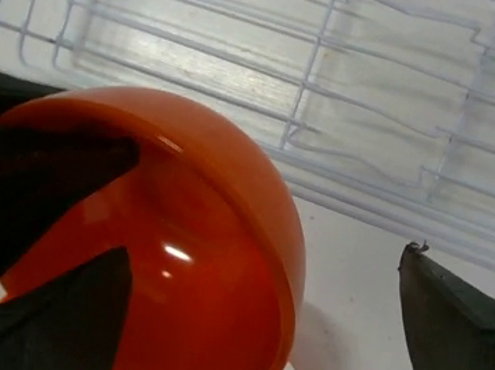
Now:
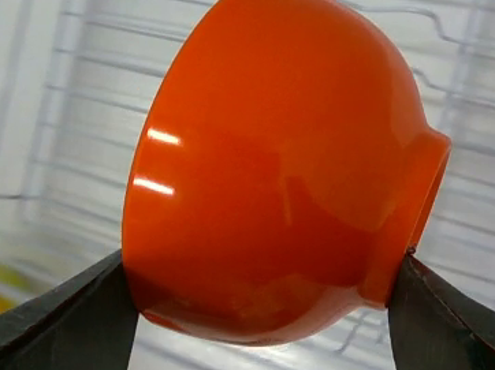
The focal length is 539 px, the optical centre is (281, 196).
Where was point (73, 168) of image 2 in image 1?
[112, 17]
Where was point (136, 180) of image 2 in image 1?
moved
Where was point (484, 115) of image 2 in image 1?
out of view
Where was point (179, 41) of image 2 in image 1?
out of view
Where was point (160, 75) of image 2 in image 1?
out of view
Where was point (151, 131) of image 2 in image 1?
moved
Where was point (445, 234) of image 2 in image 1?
out of view
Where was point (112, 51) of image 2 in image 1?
out of view
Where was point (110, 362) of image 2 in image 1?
on the gripper
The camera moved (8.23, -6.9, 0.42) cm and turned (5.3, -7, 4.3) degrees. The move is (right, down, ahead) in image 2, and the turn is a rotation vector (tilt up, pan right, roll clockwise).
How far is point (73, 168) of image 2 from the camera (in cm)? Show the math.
In image 1: (112, 17)
Lens distortion: small
With the camera's turn undone = (112, 17) rotated by (-5.3, 7, -4.3) degrees = (175, 85)
Parallax in x = 175 - 73 = 102 px
Pixels from centre = 175 - 281 = -106 px
Depth = (focal length · move right - pixels from centre · move ahead) / parallax = (539 · 8.23 - (-106) · 0.42) / 102 = (4435.97 - (-44.52)) / 102 = 4480.49 / 102 = 43.9 cm
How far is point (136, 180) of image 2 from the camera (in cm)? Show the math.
In image 1: it moved, so can't triangulate
Estimated depth ≈ 11.4 cm
